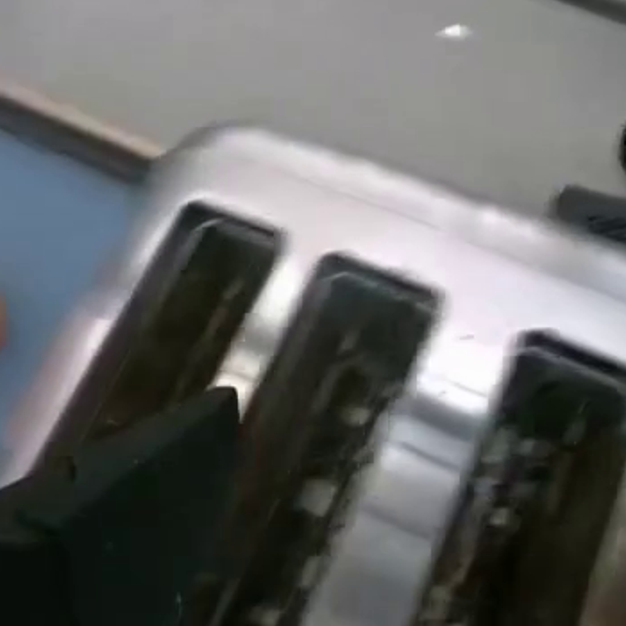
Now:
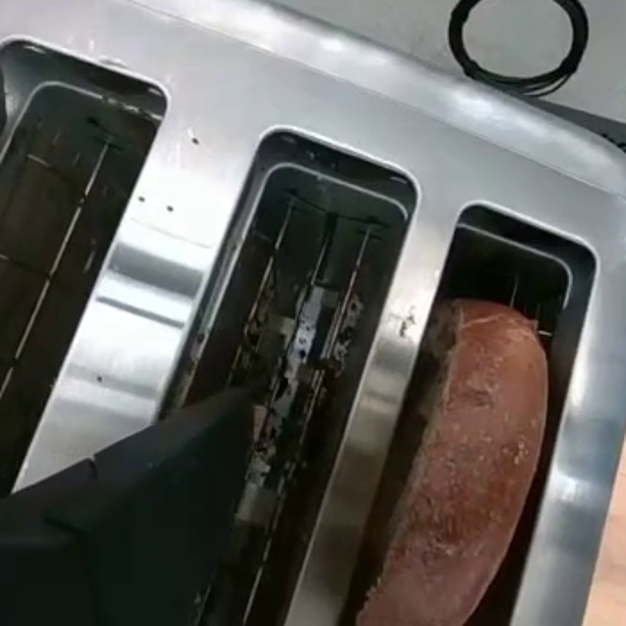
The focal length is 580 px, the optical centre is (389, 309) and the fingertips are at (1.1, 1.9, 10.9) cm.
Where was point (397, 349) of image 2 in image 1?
out of view
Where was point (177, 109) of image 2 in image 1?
[457, 310]
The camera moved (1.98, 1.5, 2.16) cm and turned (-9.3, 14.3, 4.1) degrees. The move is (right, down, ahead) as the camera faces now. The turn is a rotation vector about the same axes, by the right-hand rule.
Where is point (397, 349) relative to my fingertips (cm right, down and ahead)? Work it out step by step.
Match in image 1: out of view, so can't triangulate
Depth ≈ 10.1 cm
Right of the camera = (x - centre x) × depth / focal length = (397 - 389) × 10.1 / 580 = 0.1 cm
Down from the camera = (y - centre y) × depth / focal length = (349 - 309) × 10.1 / 580 = 0.7 cm
Offset = (right, down, depth) - fingertips = (0.1, 0.7, 10.1) - (1.1, 1.9, 10.9) = (-1.0, -1.2, -0.8) cm
Between the fingers? maybe
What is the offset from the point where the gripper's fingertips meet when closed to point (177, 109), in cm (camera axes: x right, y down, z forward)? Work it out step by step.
Match in image 1: (457, 310)
Lens distortion: small
With the camera's turn undone = (457, 310) rotated by (9.3, -14.3, -4.1) degrees = (308, 215)
Shift in x = 308 - 177 = 131 px
Pixels from centre = 308 - 389 = -81 px
Depth = (focal length × move right - pixels from centre × move ahead) / shift = (580 × 1.98 - (-81) × 2.16) / 131 = (1148.4 - (-174.96)) / 131 = 1323.36 / 131 = 10.1 cm
Right of the camera = (x - centre x) × depth / focal length = (177 - 389) × 10.1 / 580 = -3.7 cm
Down from the camera = (y - centre y) × depth / focal length = (109 - 309) × 10.1 / 580 = -3.5 cm
Offset = (right, down, depth) - fingertips = (-3.7, -3.5, 10.1) - (1.1, 1.9, 10.9) = (-4.8, -5.4, -0.8) cm
Between the fingers? no
